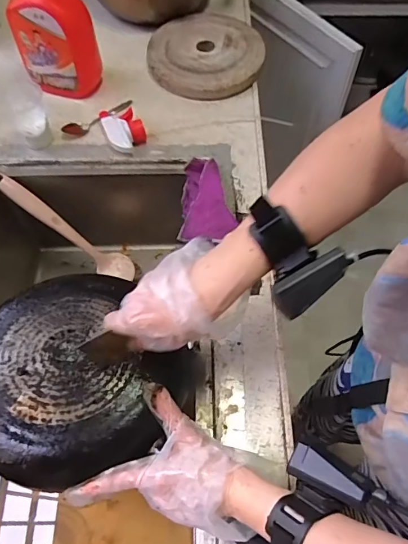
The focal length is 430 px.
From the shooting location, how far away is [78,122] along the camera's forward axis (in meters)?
0.763

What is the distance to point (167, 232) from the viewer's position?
0.826 meters

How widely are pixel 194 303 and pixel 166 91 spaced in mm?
548

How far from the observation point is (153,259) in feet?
2.739

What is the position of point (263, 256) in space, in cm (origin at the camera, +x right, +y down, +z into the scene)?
(4.9, -1.1, 35.9)

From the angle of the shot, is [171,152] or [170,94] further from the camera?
[170,94]

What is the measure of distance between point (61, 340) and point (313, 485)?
301 mm

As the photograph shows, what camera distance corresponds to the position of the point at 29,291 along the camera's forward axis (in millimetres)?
523

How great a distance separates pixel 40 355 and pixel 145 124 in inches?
17.76

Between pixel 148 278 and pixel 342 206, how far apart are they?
0.603ft

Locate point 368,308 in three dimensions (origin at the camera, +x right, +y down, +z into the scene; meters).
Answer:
(0.122, 0.029, 0.312)

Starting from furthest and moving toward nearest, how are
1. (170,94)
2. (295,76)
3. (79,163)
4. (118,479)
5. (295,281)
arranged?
(295,76)
(170,94)
(79,163)
(118,479)
(295,281)

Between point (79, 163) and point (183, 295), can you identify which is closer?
point (183, 295)

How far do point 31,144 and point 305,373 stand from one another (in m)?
1.152

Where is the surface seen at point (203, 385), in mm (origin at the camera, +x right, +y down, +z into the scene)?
(-1, 140, 509)

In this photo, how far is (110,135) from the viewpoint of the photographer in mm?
708

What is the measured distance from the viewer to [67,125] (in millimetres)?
736

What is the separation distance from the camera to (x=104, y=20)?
944 mm

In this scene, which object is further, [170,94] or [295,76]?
[295,76]

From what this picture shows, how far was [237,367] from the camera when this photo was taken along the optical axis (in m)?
0.515

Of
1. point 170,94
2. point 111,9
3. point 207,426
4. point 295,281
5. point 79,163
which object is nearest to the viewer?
point 295,281

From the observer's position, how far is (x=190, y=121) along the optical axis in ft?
2.517

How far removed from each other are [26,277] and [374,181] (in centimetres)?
69.9
